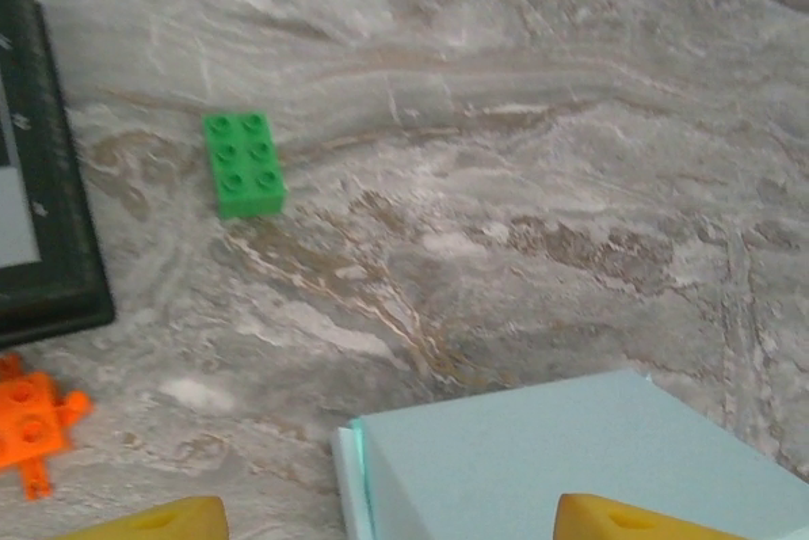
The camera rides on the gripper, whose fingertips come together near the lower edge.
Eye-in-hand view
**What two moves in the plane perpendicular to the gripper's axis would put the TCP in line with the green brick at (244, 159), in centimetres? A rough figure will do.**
Left: 7 cm, up: 3 cm

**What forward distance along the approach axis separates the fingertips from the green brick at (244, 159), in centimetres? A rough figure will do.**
Around 20 cm

